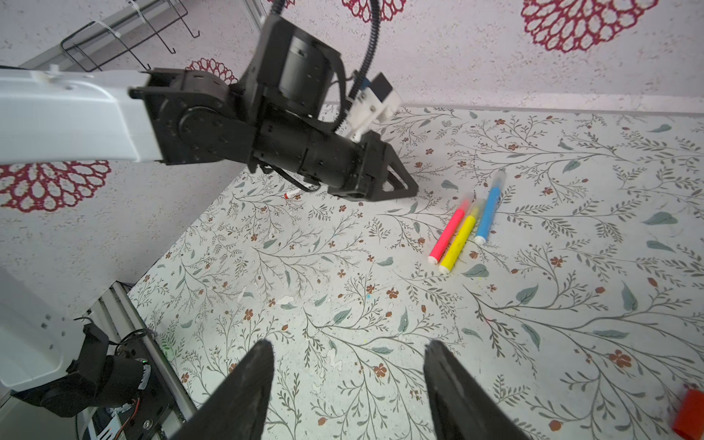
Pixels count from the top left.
> To fix the centring error on the blue pen at (497, 184), should the camera be rotated right or left?
Right
> Viewing the camera frame correctly, on which side of the gripper is the pink pen at (458, 216), left or right?
Right
